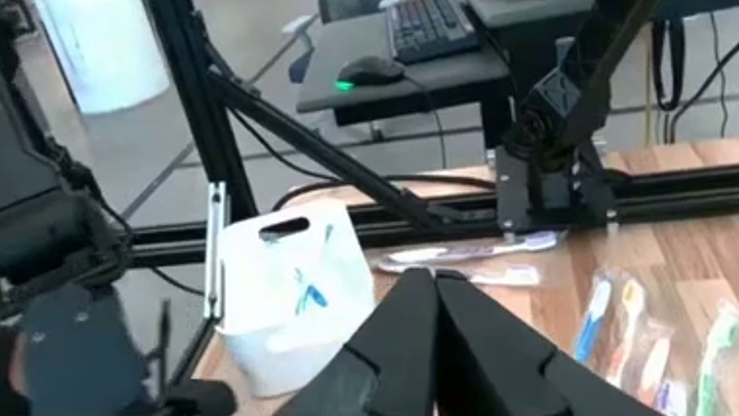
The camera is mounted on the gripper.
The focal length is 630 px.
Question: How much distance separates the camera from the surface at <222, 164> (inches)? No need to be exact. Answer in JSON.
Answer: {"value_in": 28}

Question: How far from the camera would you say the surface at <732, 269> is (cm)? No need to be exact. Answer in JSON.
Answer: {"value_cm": 58}

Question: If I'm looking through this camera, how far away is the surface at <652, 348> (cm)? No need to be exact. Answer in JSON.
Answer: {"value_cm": 52}

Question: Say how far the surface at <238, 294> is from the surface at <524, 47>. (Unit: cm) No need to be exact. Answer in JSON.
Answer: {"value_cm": 63}

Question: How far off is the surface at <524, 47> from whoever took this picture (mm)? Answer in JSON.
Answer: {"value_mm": 1001}

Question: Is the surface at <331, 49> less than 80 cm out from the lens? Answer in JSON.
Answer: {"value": false}

